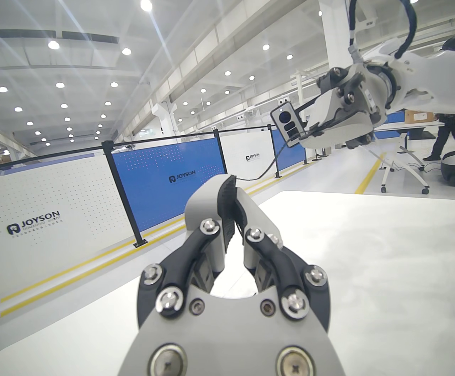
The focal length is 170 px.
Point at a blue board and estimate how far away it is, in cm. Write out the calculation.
Pixel: (160, 178)
Endpoints: (126, 193), (221, 160)
Apparent size = sqrt((221 - 126)**2 + (193 - 160)**2) = 101 px
True size ~ 135.1 cm
Distance from the camera = focal length * true size / apparent size = 170 * 135.1 / 101 = 227.4 cm
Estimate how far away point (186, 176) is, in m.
2.285
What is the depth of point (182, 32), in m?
3.792
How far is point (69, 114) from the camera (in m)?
4.881
